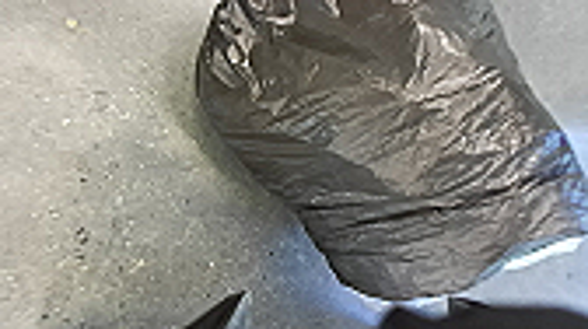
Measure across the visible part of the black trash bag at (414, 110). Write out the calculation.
Real span: about 20.9 cm
Endpoints: (274, 192), (510, 54)
Apparent span = sqrt((510 - 274)^2 + (192 - 54)^2) = 273 px
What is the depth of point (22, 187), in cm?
30.5
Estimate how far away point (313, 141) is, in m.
0.232
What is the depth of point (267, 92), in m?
0.228
